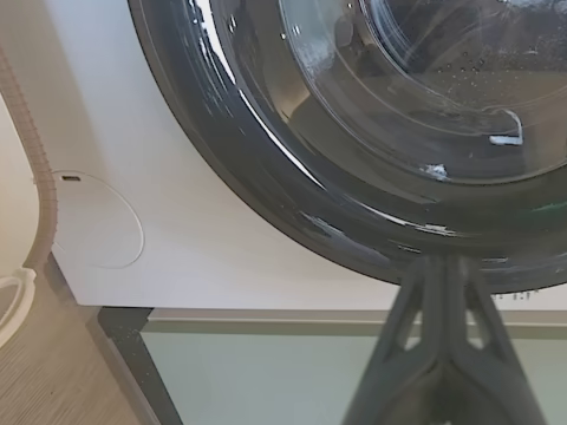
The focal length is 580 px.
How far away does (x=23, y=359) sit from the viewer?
0.686 metres

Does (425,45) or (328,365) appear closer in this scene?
(425,45)

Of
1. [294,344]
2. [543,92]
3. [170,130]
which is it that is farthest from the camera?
[294,344]

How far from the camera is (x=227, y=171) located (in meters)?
0.497

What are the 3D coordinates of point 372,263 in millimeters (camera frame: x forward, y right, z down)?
(504, 75, 45)

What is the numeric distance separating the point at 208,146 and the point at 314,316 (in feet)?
0.788

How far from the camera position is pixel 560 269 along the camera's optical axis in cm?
45.6

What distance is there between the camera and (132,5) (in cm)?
46.3

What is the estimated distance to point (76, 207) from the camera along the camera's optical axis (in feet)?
2.080

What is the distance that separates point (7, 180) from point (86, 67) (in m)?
0.111

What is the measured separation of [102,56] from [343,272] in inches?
10.81

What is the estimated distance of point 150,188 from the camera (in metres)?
0.590

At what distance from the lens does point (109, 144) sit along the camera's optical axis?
0.578m

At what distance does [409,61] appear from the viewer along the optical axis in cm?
45.7

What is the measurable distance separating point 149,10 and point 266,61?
0.283 feet

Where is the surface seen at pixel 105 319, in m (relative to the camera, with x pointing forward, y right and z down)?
(0.758, -0.198, 0.124)

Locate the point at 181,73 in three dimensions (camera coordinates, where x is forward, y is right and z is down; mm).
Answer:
(469, -73, -104)

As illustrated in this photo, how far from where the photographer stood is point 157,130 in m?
0.552

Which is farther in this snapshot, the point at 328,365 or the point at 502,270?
the point at 328,365

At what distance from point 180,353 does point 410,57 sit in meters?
0.440

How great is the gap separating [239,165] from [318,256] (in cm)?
12.8

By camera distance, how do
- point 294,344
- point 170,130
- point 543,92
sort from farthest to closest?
point 294,344 → point 170,130 → point 543,92
